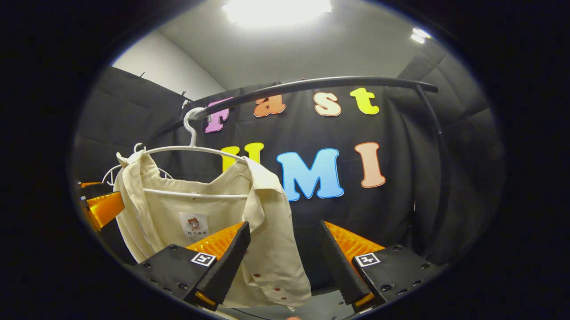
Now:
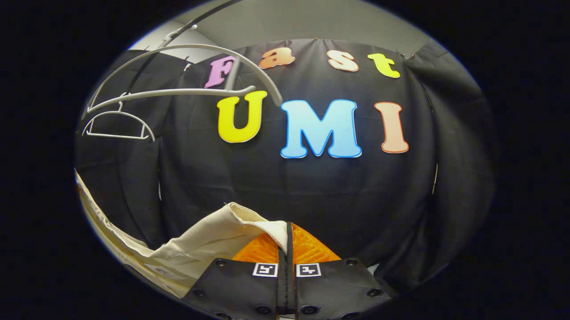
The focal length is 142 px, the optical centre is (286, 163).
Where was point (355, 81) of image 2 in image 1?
[338, 125]
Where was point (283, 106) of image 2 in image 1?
[278, 158]
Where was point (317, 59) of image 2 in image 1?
[305, 106]
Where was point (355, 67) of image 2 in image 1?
[338, 110]
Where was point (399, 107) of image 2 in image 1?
[376, 146]
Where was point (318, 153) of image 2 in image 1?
[308, 196]
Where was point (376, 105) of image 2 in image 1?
[356, 147]
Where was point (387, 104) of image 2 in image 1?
[366, 145]
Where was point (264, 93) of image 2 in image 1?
[261, 145]
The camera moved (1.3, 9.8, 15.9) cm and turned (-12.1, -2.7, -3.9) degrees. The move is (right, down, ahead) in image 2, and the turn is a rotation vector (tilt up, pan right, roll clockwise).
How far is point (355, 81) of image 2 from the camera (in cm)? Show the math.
Match in image 1: (338, 125)
Lens distortion: too large to triangulate
Depth ≈ 56.1 cm
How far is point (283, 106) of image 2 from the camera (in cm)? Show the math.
Match in image 1: (278, 158)
Lens distortion: too large to triangulate
Depth ≈ 63.0 cm
